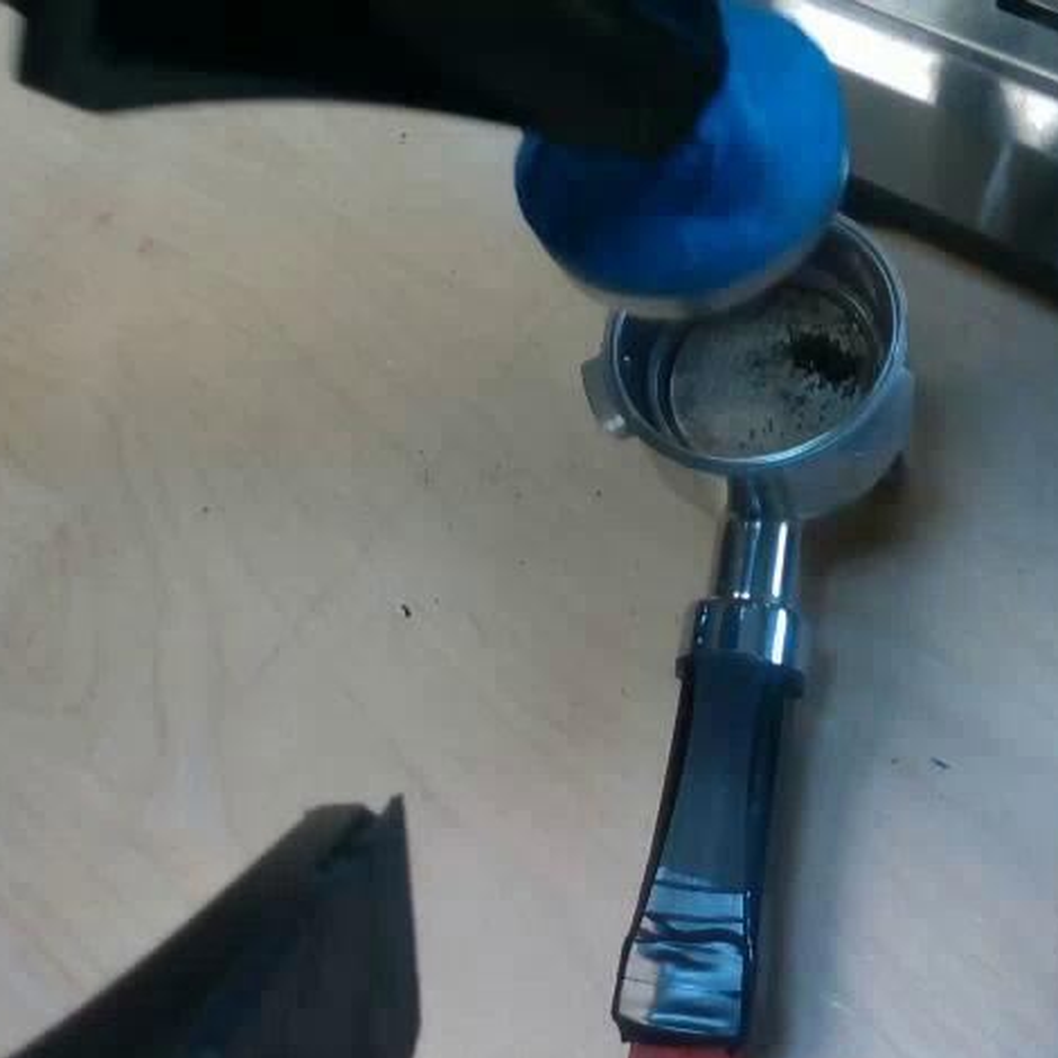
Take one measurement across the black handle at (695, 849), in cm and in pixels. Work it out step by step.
Real size ≈ 2.1 cm
Edges: (653, 842), (764, 861)
Apparent size = √((764 − 653)² + (861 − 842)²) = 113 px
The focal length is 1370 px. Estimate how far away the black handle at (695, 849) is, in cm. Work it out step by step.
Depth = focal length × real size ÷ apparent size = 1370 × 2.1 ÷ 113 = 25.5 cm
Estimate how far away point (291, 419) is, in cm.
35.7
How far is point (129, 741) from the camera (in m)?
0.32
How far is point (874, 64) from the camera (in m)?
0.30
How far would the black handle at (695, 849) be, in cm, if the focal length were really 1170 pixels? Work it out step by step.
Depth = focal length × real size ÷ apparent size = 1170 × 2.1 ÷ 113 = 21.7 cm
